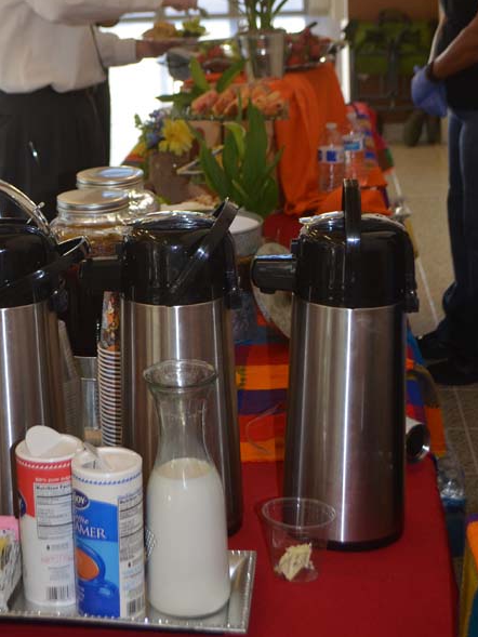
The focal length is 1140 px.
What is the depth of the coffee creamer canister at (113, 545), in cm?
103.8
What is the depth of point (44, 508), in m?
1.06
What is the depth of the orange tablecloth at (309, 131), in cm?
285.0
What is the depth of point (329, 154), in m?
2.79
